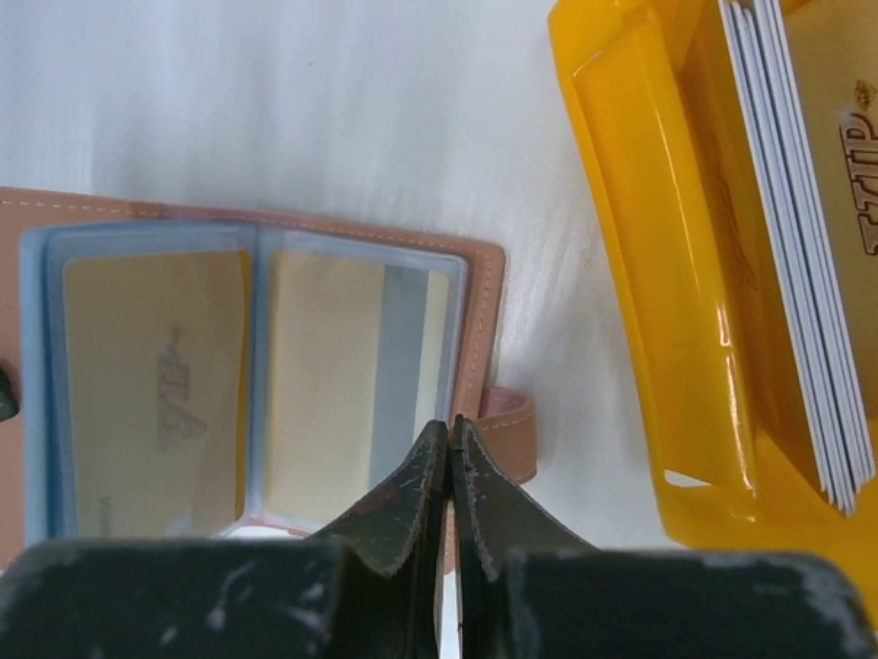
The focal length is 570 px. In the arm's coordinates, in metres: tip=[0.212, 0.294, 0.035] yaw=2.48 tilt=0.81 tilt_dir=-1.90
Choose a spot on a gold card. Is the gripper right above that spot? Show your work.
Gold card: pixel (861, 51)
Going straight down, the gripper lands at: (474, 416)
Gap right in the picture ≈ 0.085 m
Gap up in the picture ≈ 0.084 m
Picture right, in the arm's axes = (cos(yaw), sin(yaw)) = (cos(2.48), sin(2.48)) = (-0.789, 0.614)
Picture up, in the arm's axes = (-sin(yaw), cos(yaw)) = (-0.614, -0.789)
Move = gap right × picture right + gap up × picture up = 0.085 × (-0.789, 0.614) + 0.084 × (-0.614, -0.789) = (-0.119, -0.014) m
Goal = tip + move = (0.212, 0.294) + (-0.119, -0.014) = (0.093, 0.280) m
Length of the move = √((-0.119)² + (-0.014)²) = 0.120 m
Lined up (within 0.02 m)? 0.120 ≥ 0.02, so no
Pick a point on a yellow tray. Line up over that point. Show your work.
Yellow tray: pixel (643, 64)
Going straight down, the gripper lands at: (474, 416)
Gap right in the picture ≈ 0.045 m
Gap up in the picture ≈ 0.079 m
Picture right, in the arm's axes = (cos(yaw), sin(yaw)) = (cos(2.48), sin(2.48)) = (-0.789, 0.614)
Picture up, in the arm's axes = (-sin(yaw), cos(yaw)) = (-0.614, -0.789)
Move = gap right × picture right + gap up × picture up = 0.045 × (-0.789, 0.614) + 0.079 × (-0.614, -0.789) = (-0.084, -0.035) m
Goal = tip + move = (0.212, 0.294) + (-0.084, -0.035) = (0.128, 0.259) m
Length of the move = √((-0.084)² + (-0.035)²) = 0.091 m
Lined up before moving (within 0.02 m)? 0.091 ≥ 0.02, so no
